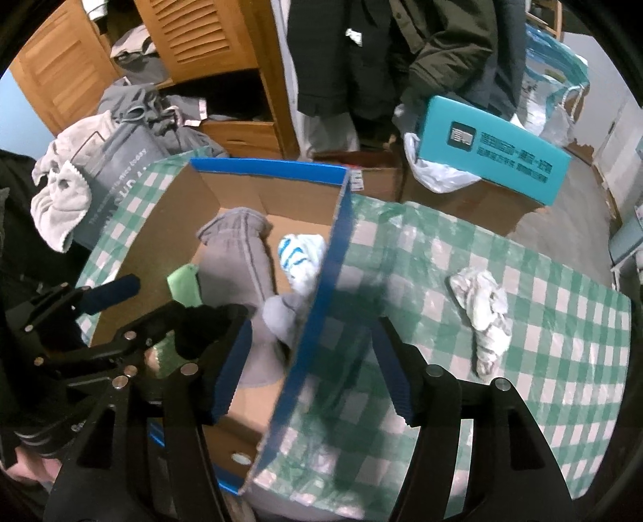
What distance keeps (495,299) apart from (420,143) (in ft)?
1.068

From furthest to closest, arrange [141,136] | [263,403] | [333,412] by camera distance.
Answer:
[141,136]
[263,403]
[333,412]

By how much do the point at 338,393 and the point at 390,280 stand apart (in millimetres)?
138

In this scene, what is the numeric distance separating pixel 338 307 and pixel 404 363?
20.2 centimetres

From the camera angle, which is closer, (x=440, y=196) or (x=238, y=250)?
(x=238, y=250)

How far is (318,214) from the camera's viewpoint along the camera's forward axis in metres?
0.315

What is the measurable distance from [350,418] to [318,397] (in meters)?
0.041

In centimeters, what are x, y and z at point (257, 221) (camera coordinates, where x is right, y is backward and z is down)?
(-6.7, -30.3, -4.8)

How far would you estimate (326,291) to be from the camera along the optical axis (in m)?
0.234

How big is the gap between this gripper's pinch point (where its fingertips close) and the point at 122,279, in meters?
0.149

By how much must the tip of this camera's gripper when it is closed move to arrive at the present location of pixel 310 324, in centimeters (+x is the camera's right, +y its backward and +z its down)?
(-0.2, -6.0, 1.4)

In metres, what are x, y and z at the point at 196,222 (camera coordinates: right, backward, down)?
(-0.170, -0.339, -0.056)

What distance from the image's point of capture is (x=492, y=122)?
30.8 cm

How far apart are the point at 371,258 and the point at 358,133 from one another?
625 millimetres

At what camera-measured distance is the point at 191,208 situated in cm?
32.2

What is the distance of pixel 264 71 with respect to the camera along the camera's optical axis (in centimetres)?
53.8

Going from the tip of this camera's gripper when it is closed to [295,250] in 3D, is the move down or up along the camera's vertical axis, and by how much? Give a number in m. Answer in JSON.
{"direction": "up", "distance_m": 0.047}

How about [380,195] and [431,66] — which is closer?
[431,66]

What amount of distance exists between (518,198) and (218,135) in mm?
986

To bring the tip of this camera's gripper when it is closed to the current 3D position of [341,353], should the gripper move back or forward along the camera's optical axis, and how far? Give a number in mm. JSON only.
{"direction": "forward", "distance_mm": 124}

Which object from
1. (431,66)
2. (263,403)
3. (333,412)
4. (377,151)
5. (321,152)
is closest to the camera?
(333,412)

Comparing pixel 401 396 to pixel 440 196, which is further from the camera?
pixel 440 196

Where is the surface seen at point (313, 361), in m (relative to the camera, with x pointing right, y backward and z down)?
(0.003, -0.259, 0.112)

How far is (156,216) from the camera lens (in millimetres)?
266

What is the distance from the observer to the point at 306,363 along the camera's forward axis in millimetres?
217

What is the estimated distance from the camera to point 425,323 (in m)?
0.256

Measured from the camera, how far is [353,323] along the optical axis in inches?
10.46
